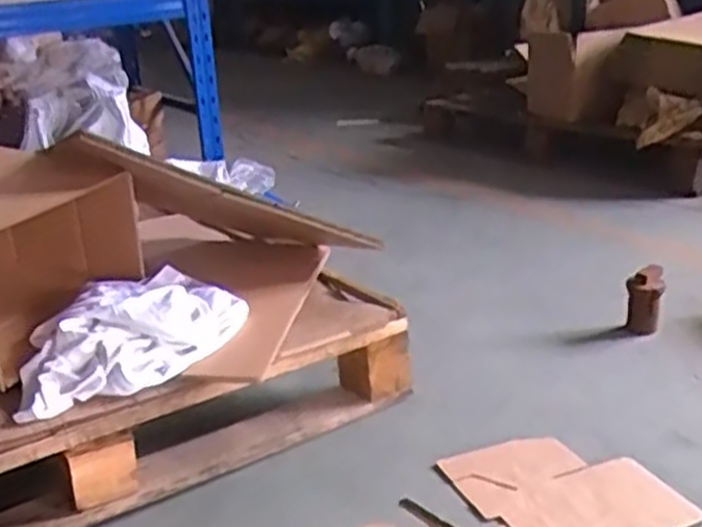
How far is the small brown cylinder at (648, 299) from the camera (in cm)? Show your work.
Edge pixels: (647, 265), (646, 335)
Actual size ≈ 13.4 cm
Size in pixels = sqrt((647 - 646)^2 + (335 - 265)^2) = 70 px
Focal length ≈ 800 px
Depth = focal length * actual size / size in pixels = 800 * 13.4 / 70 = 153.1 cm
